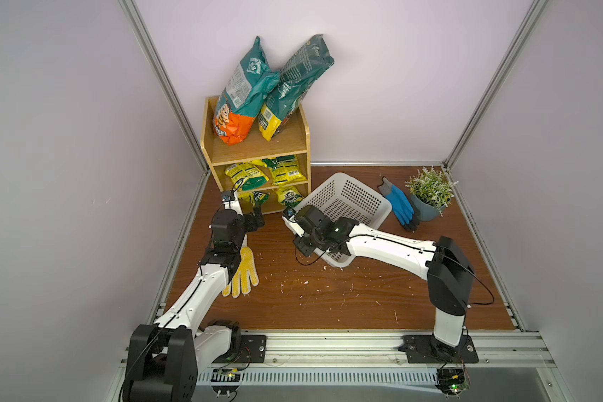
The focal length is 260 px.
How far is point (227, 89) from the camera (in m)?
0.801
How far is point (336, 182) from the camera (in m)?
1.041
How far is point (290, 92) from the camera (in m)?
0.756
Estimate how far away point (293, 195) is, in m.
1.055
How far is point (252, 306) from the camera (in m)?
0.840
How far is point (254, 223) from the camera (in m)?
0.771
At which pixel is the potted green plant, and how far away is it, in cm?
(431, 192), 91.4 cm
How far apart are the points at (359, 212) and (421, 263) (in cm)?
57.7
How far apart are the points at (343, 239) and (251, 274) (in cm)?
46.0
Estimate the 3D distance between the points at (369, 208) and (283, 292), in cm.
45.3
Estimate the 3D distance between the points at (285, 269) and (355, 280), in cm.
24.6
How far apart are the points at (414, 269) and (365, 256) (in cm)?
11.3
